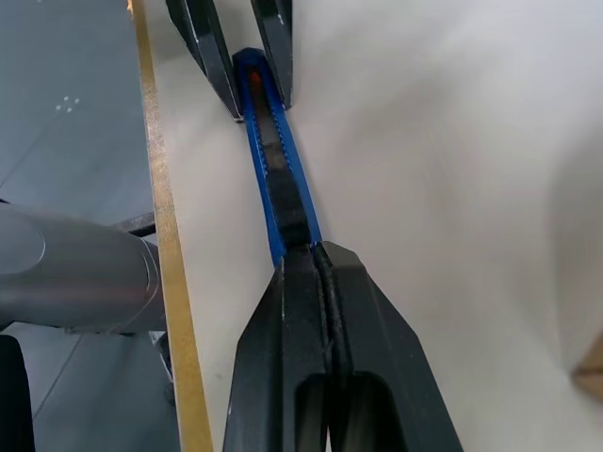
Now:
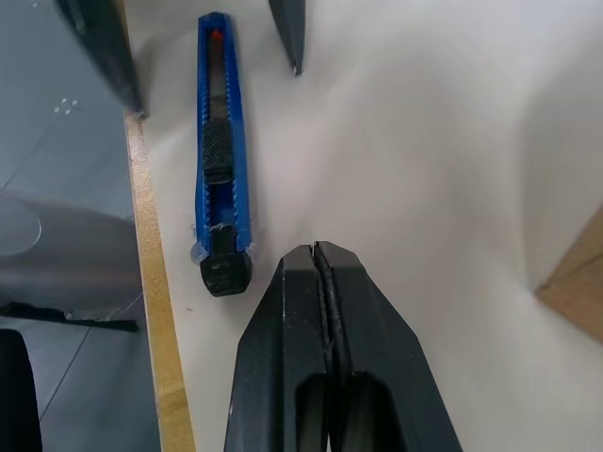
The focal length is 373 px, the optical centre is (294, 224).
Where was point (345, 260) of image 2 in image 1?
on the gripper
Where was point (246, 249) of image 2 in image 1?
hidden
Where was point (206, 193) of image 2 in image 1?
moved
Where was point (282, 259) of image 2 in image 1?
on the gripper
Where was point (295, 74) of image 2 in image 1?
moved
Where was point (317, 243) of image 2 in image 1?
on the gripper
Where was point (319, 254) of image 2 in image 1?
on the gripper
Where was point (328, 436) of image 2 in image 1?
on the gripper
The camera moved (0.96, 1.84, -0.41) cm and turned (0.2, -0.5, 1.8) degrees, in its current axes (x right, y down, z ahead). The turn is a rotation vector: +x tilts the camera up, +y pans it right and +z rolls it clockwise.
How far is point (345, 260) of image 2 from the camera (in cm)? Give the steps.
Match in image 1: it moves with the camera, so can't triangulate
Estimated depth ≈ 7.9 cm
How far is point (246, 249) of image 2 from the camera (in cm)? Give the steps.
Match in image 1: hidden, so can't triangulate
Estimated depth ≈ 10.1 cm
